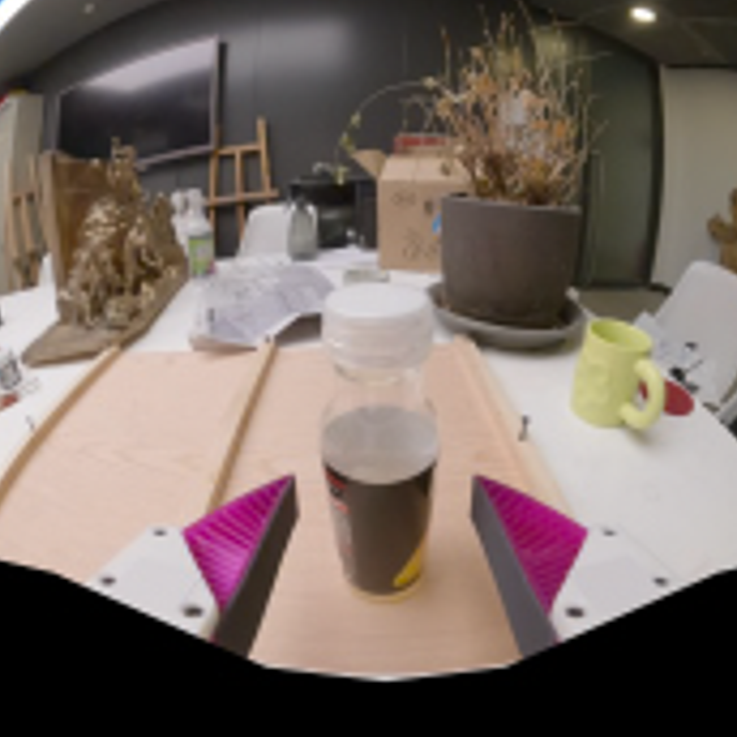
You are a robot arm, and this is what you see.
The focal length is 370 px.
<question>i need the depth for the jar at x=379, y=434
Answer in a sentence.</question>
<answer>The distance between the lens and the jar at x=379, y=434 is 145 millimetres.</answer>
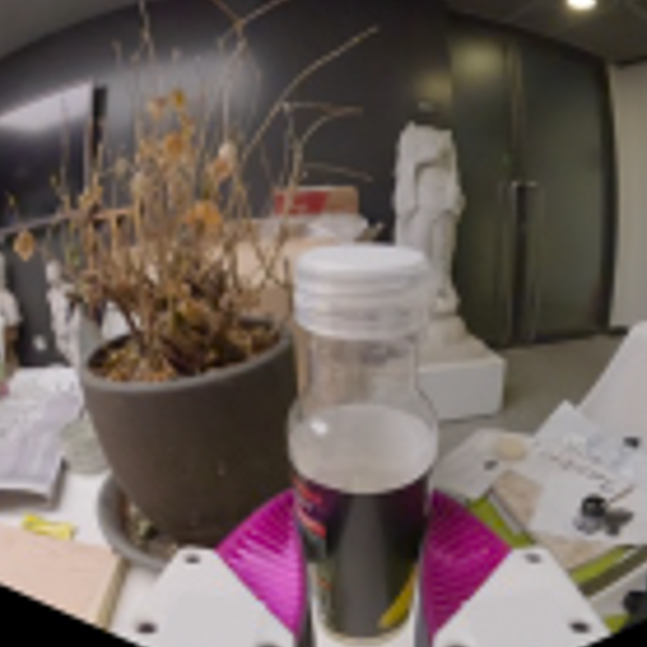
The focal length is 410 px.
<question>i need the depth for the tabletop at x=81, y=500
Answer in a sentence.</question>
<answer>The distance between the lens and the tabletop at x=81, y=500 is 432 millimetres.</answer>
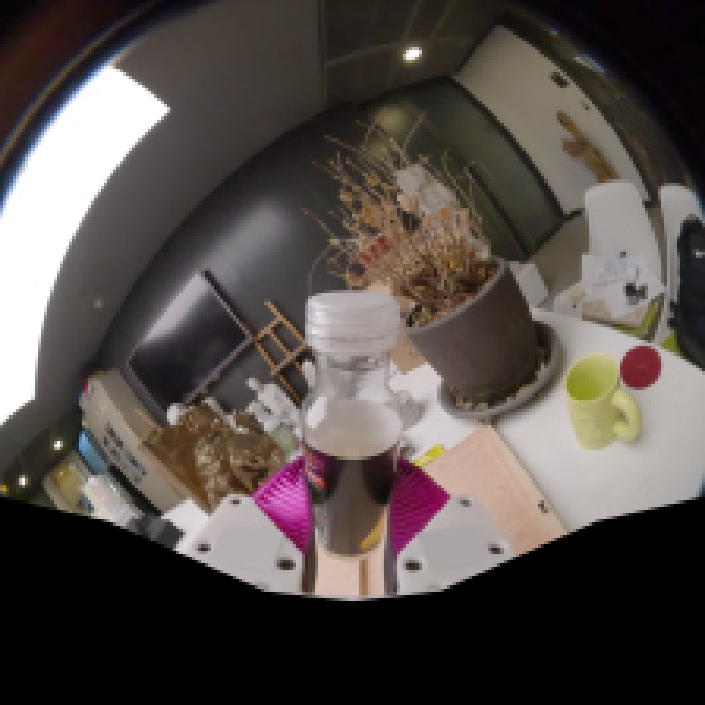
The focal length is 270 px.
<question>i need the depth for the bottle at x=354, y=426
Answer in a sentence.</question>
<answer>The distance between the lens and the bottle at x=354, y=426 is 96 millimetres.</answer>
